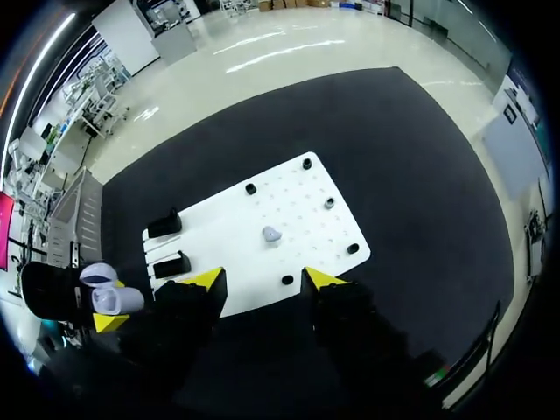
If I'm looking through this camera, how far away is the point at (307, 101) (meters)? 0.294 m, roughly.
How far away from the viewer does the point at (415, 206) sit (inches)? About 7.8 in from the camera.
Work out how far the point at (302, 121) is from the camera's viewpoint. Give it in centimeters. Close to 27.7 cm.
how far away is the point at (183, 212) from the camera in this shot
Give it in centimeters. 25.1 cm or so.
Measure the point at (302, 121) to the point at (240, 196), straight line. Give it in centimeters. About 15.9 cm apart.
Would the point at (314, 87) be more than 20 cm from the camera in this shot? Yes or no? yes
